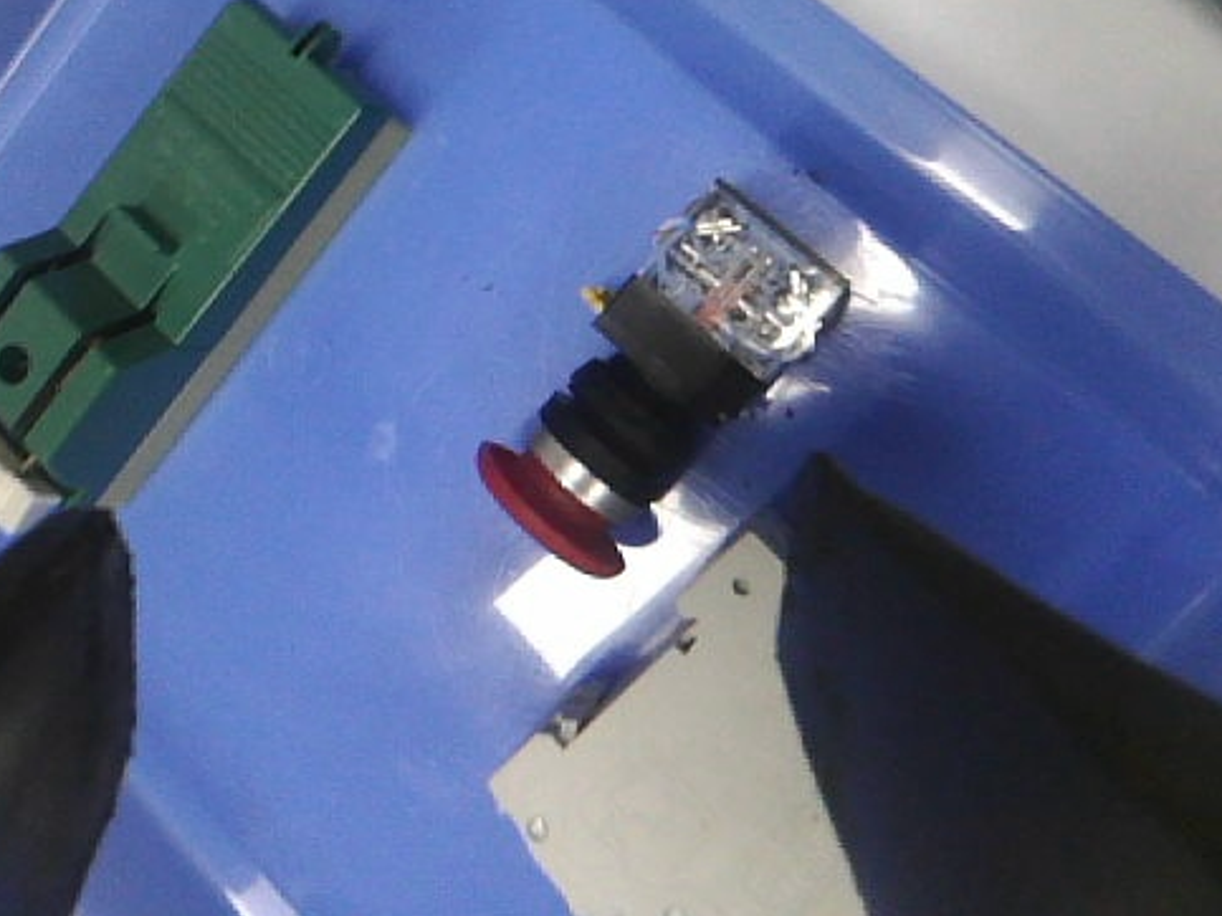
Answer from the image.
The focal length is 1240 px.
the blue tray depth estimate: 277 mm
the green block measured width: 50 mm
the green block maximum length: 113 mm
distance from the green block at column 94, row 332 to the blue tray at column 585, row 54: 123 mm
